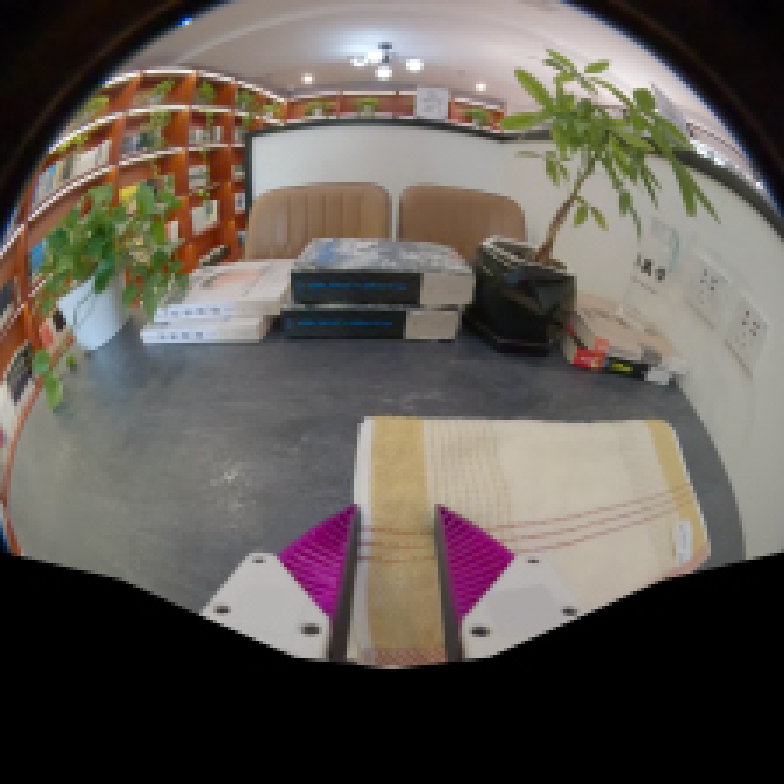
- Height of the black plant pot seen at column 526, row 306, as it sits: 4.5 in
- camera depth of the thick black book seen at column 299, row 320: 13.1 in
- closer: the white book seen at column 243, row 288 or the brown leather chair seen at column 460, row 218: The white book
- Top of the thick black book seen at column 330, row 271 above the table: 3.4 in
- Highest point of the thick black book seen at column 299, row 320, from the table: 1.5 in
